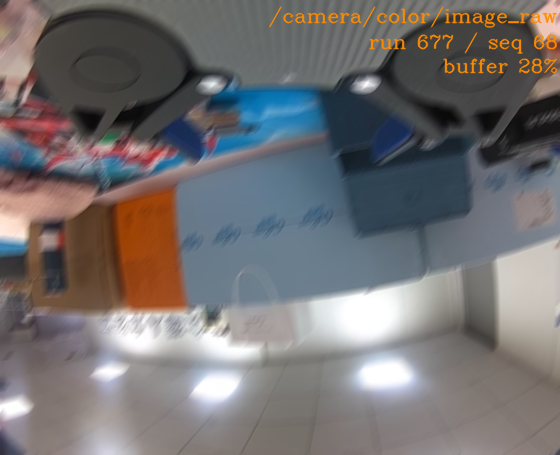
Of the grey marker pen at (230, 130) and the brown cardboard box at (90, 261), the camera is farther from the brown cardboard box.
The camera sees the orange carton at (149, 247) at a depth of 55.6 centimeters.
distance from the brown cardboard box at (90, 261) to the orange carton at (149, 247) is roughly 17.2 centimeters
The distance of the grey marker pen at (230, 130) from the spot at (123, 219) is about 45.6 centimeters.
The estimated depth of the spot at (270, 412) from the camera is 237.7 centimeters.
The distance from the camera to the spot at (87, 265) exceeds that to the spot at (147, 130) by 42.9 centimeters.
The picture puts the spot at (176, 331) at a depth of 412.2 centimeters.
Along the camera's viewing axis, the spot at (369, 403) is 224.8 centimeters out.
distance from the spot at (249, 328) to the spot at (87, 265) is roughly 43.3 centimeters
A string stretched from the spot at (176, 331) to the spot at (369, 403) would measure 344.1 centimeters.
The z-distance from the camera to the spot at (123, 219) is 56.3 centimeters.
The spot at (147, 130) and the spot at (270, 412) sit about 316.6 centimeters from each other.
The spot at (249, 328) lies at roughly 48.9 centimeters from the camera.
